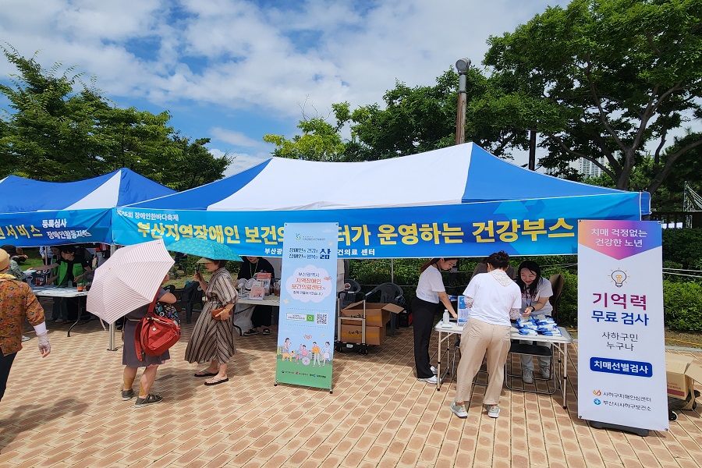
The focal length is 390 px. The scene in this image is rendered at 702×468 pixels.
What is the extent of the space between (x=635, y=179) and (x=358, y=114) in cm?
2376

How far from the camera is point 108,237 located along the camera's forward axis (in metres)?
6.12

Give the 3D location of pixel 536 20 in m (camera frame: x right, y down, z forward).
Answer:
(5.71, -6.57, 12.13)

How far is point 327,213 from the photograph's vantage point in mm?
4988

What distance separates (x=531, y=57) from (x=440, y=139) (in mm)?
4108

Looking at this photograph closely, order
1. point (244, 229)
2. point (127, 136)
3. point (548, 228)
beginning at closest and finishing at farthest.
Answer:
point (548, 228) < point (244, 229) < point (127, 136)

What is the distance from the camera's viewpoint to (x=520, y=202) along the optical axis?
4.16m

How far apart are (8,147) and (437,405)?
17.0 meters

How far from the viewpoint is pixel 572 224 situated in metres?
4.02

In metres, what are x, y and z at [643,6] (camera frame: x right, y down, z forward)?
(7.55, -5.86, 10.16)

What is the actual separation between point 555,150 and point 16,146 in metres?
19.5

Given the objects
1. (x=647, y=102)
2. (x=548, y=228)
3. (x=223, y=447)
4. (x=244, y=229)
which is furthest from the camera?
(x=647, y=102)

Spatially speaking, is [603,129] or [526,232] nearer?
[526,232]

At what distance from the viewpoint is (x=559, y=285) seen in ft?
18.0

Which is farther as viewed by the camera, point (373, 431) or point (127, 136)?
point (127, 136)

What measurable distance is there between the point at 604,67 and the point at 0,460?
16.1m

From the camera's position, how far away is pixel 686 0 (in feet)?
31.5

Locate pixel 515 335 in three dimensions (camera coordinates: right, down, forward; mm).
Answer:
(1727, 1071, 4145)

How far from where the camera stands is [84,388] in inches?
178

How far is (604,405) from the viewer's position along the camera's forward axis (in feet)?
11.7

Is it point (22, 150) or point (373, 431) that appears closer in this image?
point (373, 431)

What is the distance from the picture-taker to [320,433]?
3.53 meters

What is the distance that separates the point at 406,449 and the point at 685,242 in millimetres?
12812
